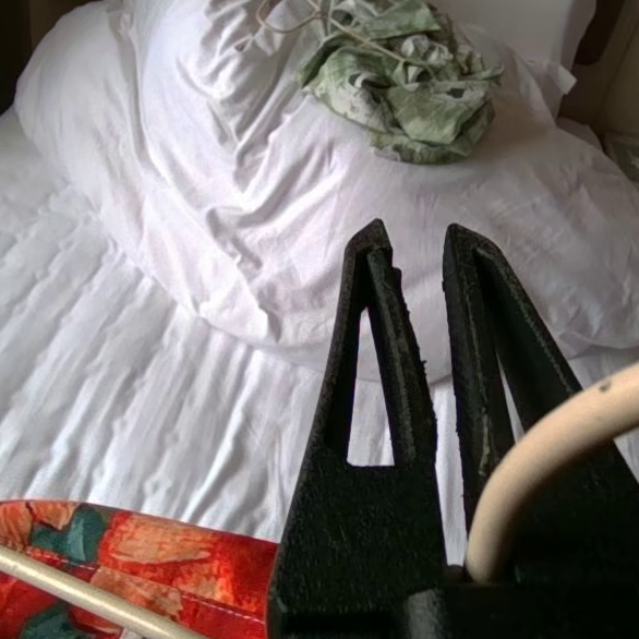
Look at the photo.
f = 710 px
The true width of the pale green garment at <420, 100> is 11 in.
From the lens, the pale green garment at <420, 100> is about 34 in away.
